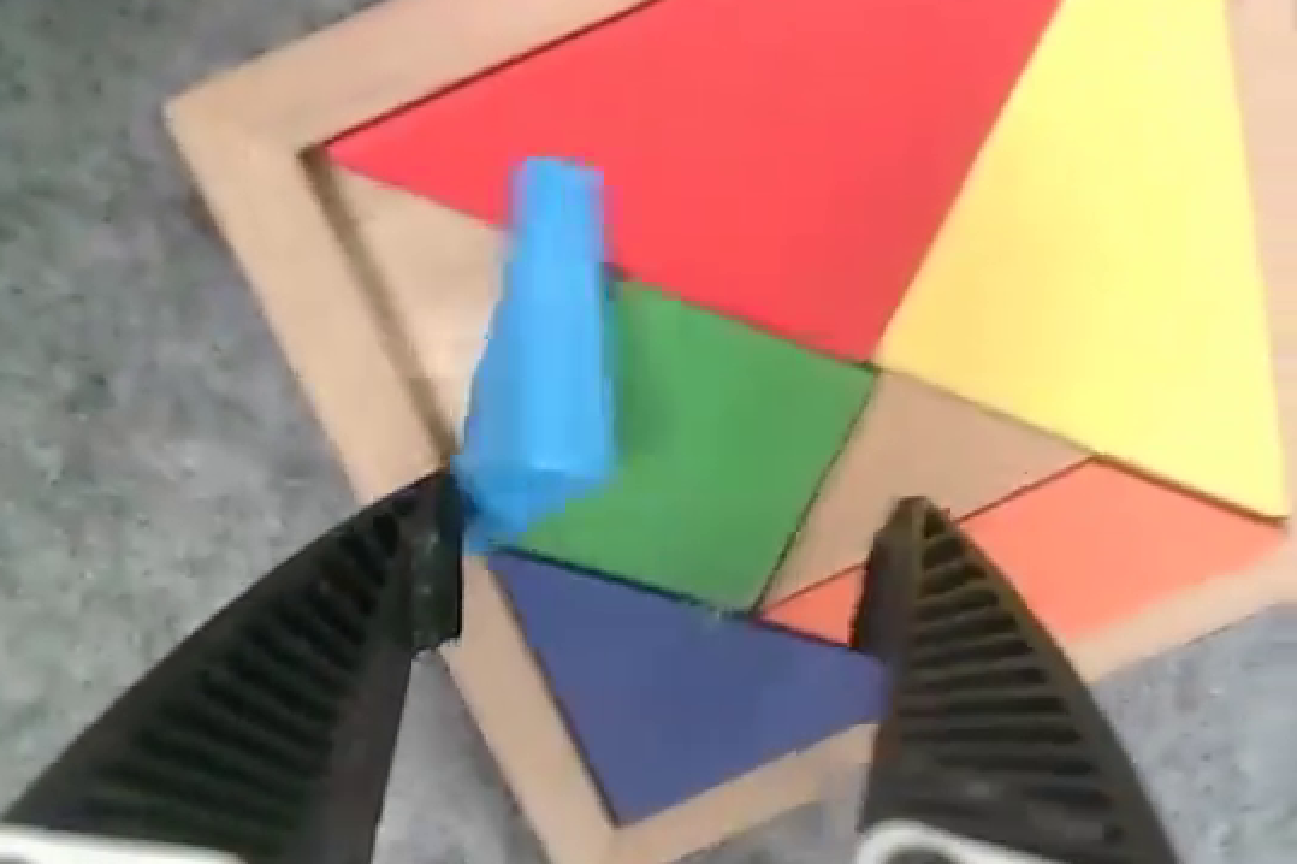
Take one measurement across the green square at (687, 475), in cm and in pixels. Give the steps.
Actual span ≈ 3.6 cm
Edge pixels: (645, 582), (748, 325)
Span in the image = sqrt((748 - 645)^2 + (582 - 325)^2) = 277 px
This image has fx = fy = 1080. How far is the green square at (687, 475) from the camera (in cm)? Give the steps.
Distance = focal length * actual span / span in the image = 1080 * 3.6 / 277 = 14.0 cm
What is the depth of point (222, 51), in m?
0.119
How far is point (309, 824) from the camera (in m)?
0.081
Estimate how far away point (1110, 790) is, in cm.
8.3
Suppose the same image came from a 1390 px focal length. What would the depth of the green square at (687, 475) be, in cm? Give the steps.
Distance = focal length * actual span / span in the image = 1390 * 3.6 / 277 = 18.1 cm
